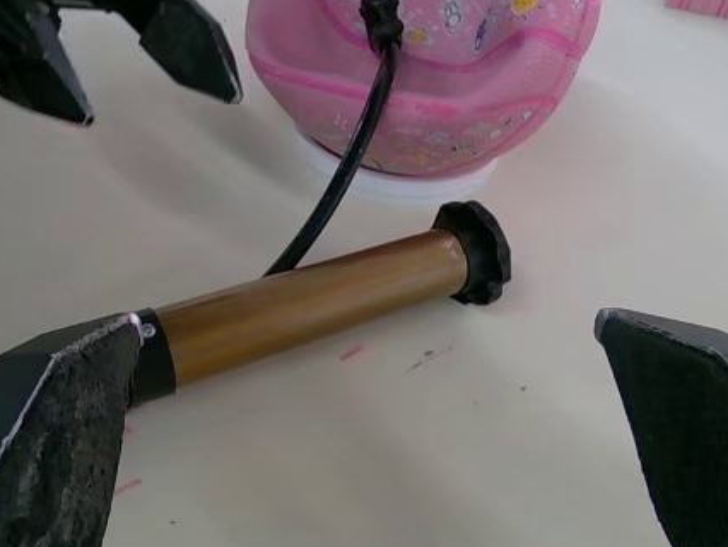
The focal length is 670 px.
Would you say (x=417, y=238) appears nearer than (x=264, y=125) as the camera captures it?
Yes

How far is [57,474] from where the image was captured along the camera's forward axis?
6.8 cm

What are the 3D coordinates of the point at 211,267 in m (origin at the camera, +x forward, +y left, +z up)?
(0.298, 0.069, 0.003)

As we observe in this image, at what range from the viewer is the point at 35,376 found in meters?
0.07

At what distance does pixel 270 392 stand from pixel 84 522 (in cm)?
17.8

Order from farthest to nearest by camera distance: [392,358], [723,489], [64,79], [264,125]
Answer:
[264,125], [392,358], [64,79], [723,489]

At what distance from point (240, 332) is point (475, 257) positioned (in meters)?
0.10

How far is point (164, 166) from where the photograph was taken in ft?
1.15

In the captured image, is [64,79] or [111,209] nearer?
[64,79]

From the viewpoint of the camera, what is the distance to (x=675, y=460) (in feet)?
0.28

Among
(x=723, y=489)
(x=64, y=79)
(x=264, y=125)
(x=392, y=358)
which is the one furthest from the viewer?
(x=264, y=125)

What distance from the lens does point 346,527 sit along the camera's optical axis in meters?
0.21

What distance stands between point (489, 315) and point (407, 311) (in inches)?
1.37

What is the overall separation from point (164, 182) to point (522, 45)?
18.3cm

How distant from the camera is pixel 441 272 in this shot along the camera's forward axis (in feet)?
0.89

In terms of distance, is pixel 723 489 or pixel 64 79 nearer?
pixel 723 489

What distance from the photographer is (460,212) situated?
0.931 ft

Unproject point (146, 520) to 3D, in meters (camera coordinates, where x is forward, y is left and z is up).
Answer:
(0.208, 0.070, -0.079)

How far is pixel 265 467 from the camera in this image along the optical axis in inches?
8.95

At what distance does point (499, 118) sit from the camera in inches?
11.37

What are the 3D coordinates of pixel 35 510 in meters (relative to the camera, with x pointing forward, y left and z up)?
(0.062, 0.032, -0.023)

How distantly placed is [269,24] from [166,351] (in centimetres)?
19.6

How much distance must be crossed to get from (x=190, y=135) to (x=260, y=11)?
0.08m
